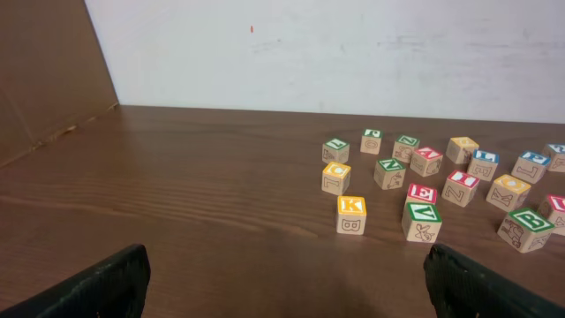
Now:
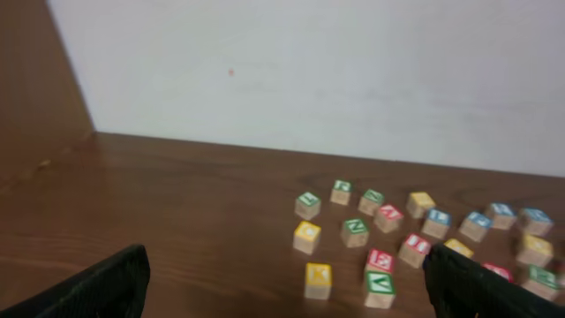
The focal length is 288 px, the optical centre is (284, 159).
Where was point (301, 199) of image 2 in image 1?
[328, 144]
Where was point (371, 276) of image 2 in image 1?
[412, 206]
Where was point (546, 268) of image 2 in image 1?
out of view
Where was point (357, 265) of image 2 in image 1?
[395, 204]
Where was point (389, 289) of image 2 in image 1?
[435, 217]
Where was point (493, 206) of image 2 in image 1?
[549, 146]
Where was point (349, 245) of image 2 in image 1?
[384, 186]
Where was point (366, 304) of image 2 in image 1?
[408, 238]
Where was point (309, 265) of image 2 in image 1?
[340, 198]
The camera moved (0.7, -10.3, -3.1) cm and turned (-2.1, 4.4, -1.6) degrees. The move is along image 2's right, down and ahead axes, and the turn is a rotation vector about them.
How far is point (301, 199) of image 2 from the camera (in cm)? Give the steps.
In image 1: (328, 144)
Lens distortion: small
Without the rotation = (328, 144) rotated by (2.1, -4.4, 1.6) degrees = (306, 134)
Parallax in y = 134 − 199 = -65 px
Pixels from centre = 134 − 159 = -25 px
Depth = (focal length × move down − pixels from centre × move ahead) ÷ parallax = (288 × (-10.3) − (-25) × (-3.1)) ÷ (-65) = (-2966.4 − 77.5) ÷ (-65) = -3043.9 ÷ (-65) = 46.8 cm
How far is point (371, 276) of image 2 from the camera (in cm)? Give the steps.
In image 1: (412, 206)
Lens distortion: small
Without the rotation = (412, 206) rotated by (2.1, -4.4, 1.6) degrees = (385, 197)
Parallax in y = 197 − 276 = -79 px
Pixels from centre = 197 − 159 = 38 px
Depth = (focal length × move down − pixels from centre × move ahead) ÷ parallax = (288 × (-10.3) − 38 × (-3.1)) ÷ (-79) = (-2966.4 − (-117.8)) ÷ (-79) = -2848.6 ÷ (-79) = 36.1 cm
